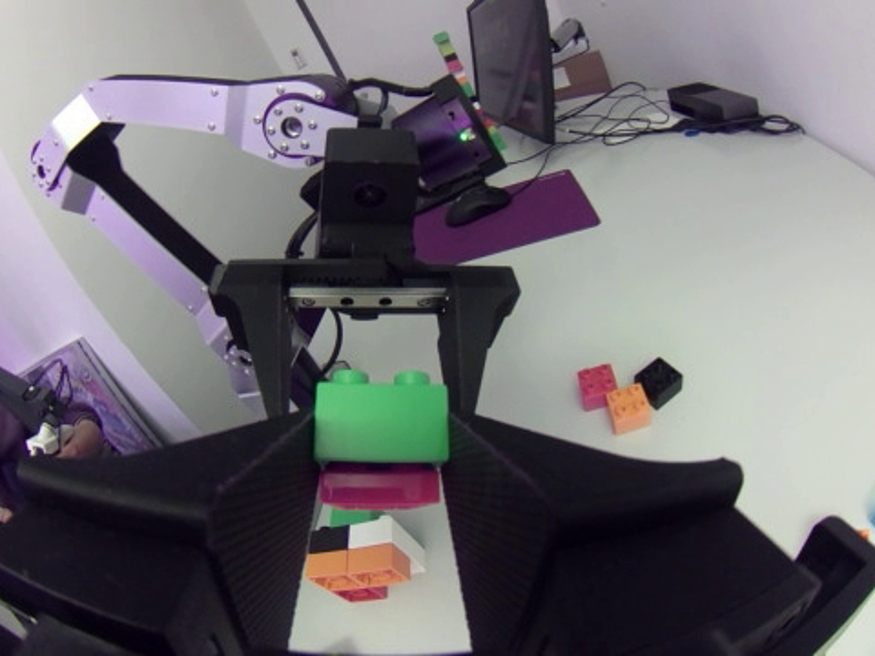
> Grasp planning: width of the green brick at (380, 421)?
2cm
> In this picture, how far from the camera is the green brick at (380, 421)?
10cm
